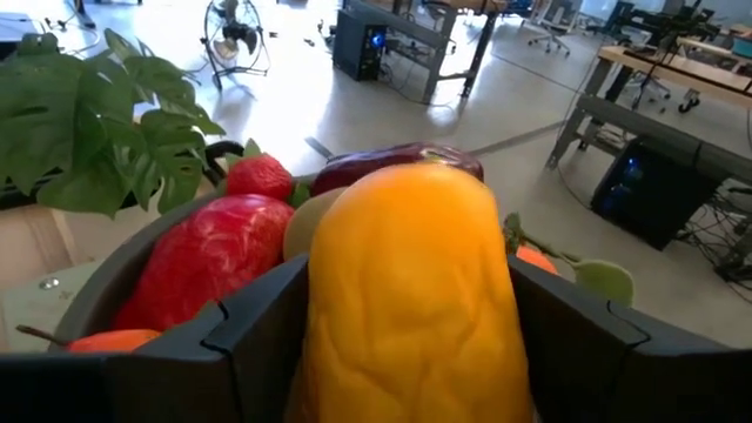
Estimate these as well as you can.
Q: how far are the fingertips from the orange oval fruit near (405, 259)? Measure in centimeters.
It measures 3.2 cm.
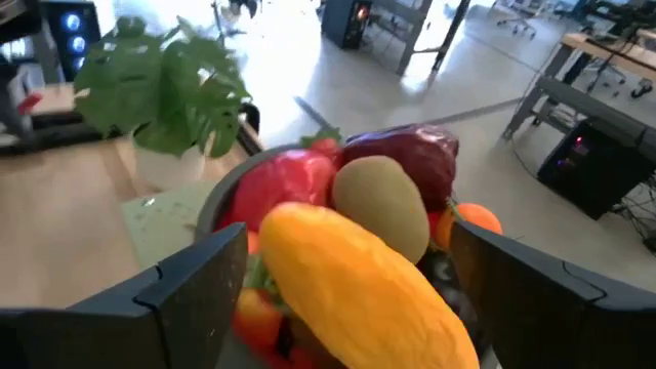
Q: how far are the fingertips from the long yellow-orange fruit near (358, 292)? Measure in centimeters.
It measures 2.6 cm.
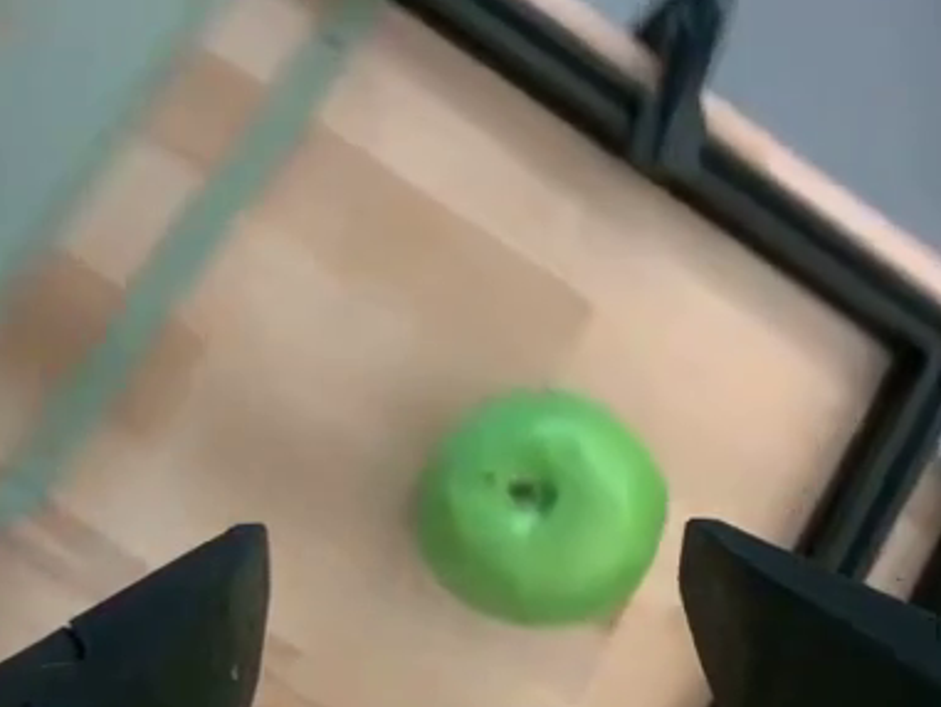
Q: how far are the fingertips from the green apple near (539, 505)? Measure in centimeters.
It measures 11.9 cm.
